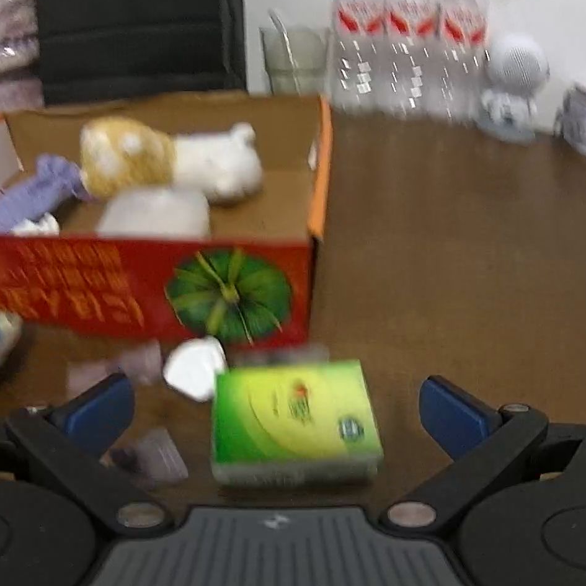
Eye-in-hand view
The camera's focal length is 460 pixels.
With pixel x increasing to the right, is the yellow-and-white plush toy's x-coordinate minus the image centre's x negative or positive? negative
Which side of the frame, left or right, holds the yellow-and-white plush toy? left
